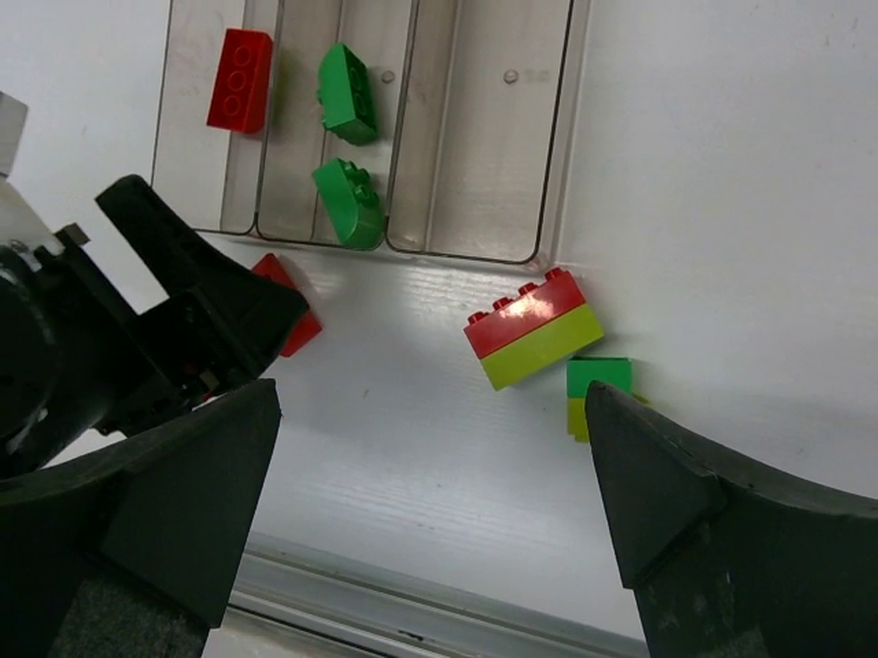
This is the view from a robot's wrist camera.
Q1. Interpolating halfway from the yellow-green brick seen at 574,329 toward the green lego seen at 343,76, is the new point to the left or right of where you started? Return JSON.
A1. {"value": "left"}

Q2. Which side edge of the frame is the yellow-green brick seen at 574,329 farthest from: right or left? Return JSON.
A2. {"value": "left"}

Q3. A stop to keep the red lego seen at 239,99 from being shoved away by the gripper should go on which side of the red lego seen at 239,99, right or left, in the camera's view? Return JSON.
A3. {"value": "left"}

